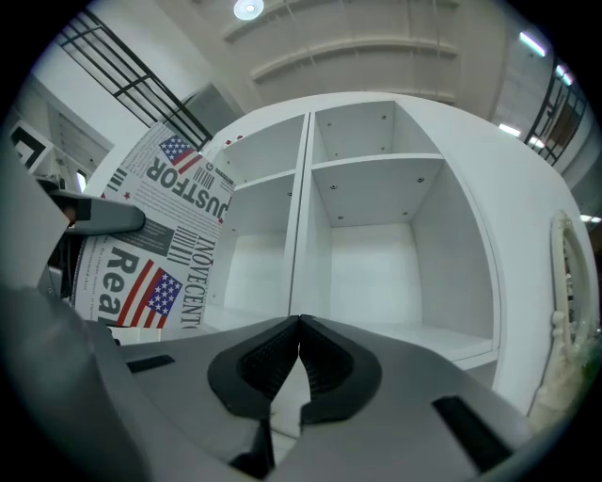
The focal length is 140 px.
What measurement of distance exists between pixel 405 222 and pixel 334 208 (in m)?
0.24

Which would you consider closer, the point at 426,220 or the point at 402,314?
the point at 426,220

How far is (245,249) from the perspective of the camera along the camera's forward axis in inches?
22.48

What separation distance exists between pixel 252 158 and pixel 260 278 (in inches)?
20.49

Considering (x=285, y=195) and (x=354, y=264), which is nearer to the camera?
(x=285, y=195)

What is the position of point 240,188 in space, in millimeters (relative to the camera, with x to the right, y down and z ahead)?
(-150, -135, 322)

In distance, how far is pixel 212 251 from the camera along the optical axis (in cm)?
20.5

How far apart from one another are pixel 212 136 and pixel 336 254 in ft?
9.85

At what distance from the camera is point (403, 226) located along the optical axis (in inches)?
15.17

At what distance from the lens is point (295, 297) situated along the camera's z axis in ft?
0.59

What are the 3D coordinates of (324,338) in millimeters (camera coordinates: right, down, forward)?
(13, 56, 74)

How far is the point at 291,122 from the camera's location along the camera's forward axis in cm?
41.9

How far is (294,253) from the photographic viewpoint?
0.21 m

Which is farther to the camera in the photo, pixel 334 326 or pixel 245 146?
pixel 245 146

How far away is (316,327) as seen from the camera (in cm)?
8.7

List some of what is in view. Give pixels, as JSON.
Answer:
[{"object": "book", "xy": [159, 234]}]

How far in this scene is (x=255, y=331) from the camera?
7.7cm

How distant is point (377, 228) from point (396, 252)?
9.4cm
